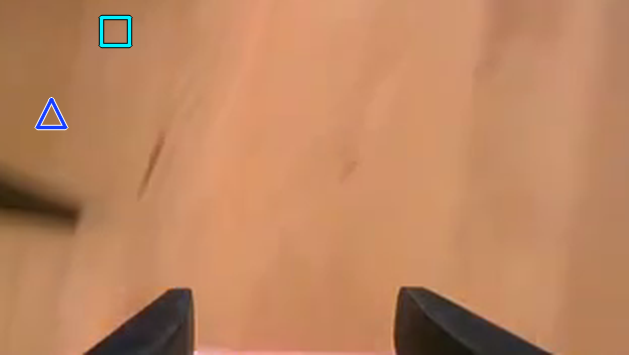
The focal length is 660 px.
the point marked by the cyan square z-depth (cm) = 30
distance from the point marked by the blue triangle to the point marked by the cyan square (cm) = 5
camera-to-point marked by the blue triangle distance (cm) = 29
